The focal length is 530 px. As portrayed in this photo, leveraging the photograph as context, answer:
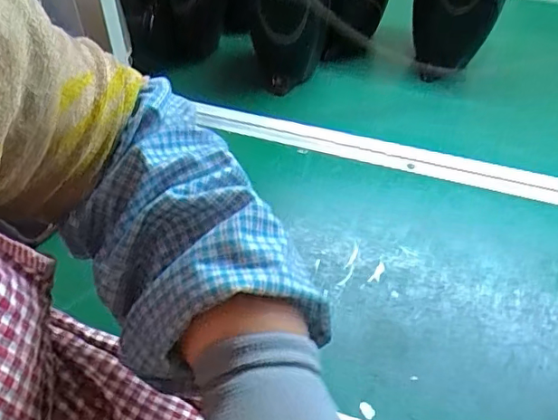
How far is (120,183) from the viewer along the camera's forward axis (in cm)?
30.0

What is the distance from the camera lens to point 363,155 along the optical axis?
69.6 cm

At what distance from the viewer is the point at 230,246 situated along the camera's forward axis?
25.8cm

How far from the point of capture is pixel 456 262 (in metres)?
0.59

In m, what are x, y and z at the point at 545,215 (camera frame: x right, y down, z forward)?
(0.321, 0.006, 0.654)

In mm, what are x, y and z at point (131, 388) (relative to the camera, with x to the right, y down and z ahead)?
(-108, 130, 389)

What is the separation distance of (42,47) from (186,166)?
98mm

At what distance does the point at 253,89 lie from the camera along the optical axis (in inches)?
34.79

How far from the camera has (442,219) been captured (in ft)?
2.08

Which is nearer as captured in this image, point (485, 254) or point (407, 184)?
point (485, 254)

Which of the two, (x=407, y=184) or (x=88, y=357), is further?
(x=407, y=184)

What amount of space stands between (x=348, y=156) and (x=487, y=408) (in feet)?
1.10

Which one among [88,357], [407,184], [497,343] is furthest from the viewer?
[407,184]

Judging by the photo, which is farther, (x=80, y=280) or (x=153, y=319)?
(x=80, y=280)

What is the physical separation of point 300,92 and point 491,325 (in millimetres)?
473

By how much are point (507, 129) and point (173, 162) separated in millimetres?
689

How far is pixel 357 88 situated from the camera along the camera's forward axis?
0.86m

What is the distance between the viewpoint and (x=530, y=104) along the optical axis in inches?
33.01

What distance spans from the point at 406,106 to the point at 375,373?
0.48 metres

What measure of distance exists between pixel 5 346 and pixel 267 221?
0.458 feet

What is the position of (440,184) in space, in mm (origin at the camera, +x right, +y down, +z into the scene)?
(202, -33, 670)

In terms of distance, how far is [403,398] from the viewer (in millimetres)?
495

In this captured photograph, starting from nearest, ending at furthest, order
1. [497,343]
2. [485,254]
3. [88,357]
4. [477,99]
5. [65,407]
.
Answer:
1. [65,407]
2. [88,357]
3. [497,343]
4. [485,254]
5. [477,99]
